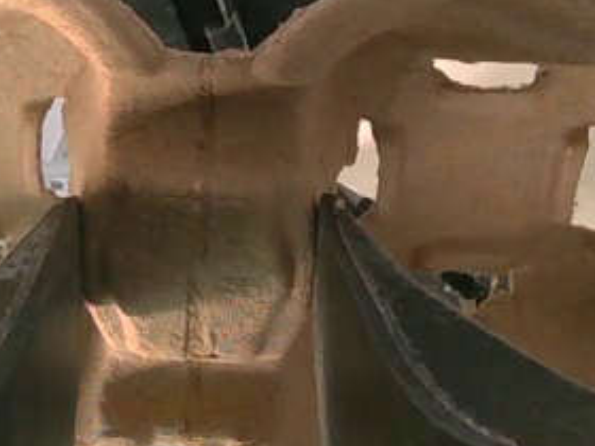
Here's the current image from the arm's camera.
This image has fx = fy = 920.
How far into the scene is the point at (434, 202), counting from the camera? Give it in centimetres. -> 16.8 centimeters
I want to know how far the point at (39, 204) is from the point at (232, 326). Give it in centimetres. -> 4.5 centimeters
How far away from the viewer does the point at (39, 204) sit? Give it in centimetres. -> 16.6 centimeters
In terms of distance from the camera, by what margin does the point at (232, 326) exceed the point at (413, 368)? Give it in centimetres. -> 6.3 centimeters
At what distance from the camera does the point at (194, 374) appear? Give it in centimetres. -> 15.6 centimeters
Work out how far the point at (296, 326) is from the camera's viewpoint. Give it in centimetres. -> 15.1 centimeters
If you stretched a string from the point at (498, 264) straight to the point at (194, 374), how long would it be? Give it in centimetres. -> 5.9 centimeters
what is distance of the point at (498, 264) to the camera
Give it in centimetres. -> 17.4 centimeters
